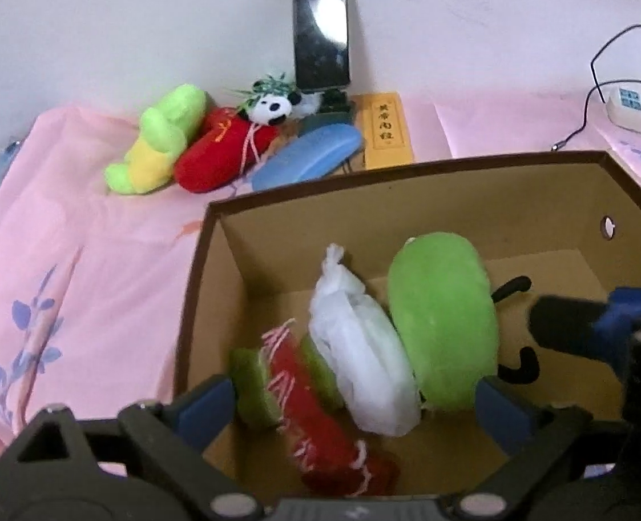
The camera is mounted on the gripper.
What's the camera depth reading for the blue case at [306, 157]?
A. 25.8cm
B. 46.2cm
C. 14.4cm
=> B.
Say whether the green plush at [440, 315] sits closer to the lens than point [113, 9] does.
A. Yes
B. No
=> A.
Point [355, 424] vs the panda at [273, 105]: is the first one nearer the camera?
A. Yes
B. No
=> A.
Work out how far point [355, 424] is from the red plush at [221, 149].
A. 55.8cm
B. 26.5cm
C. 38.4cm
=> C.
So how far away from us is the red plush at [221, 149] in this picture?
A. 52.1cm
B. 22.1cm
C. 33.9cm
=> A.
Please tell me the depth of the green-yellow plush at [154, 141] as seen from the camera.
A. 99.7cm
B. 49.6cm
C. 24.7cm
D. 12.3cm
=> B.
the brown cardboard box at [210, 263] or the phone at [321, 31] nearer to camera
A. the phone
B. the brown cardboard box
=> B.
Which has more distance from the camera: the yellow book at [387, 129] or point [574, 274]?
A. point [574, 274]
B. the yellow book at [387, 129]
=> B.
